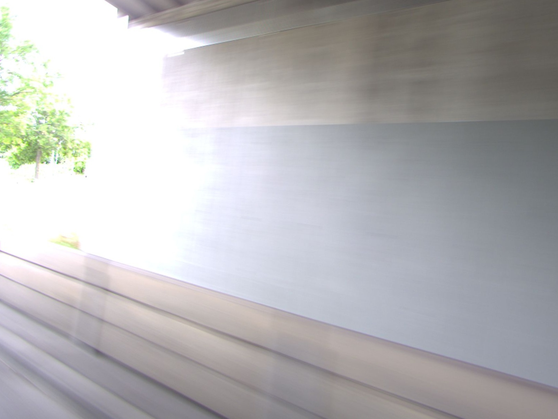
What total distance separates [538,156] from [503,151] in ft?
1.03

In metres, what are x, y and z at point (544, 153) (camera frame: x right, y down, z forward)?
(2.68, -0.54, 3.31)

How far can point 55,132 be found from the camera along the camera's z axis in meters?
33.5

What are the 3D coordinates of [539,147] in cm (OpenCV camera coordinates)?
(264, -60, 334)

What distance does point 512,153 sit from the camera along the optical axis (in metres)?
3.45

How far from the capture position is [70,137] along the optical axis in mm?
31203

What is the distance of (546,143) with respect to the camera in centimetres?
331

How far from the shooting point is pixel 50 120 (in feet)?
95.9

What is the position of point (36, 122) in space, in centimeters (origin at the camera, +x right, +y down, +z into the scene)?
(-2021, -698, 3043)

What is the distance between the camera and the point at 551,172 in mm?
3269

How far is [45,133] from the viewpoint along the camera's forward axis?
29.3m

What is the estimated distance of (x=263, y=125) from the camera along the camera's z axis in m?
5.27

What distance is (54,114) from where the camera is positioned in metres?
29.6
